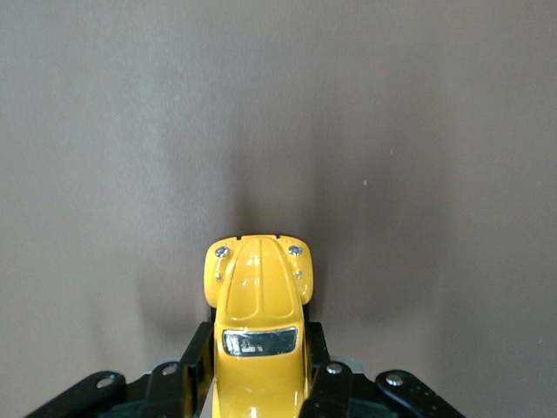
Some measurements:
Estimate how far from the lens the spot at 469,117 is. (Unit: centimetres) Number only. 15.9
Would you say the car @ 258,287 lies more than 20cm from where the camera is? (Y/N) N
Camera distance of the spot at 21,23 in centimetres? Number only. 13.7
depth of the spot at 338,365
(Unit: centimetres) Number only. 11.7
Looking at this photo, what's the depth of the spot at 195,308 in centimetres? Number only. 15.9
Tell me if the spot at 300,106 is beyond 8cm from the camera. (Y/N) Y
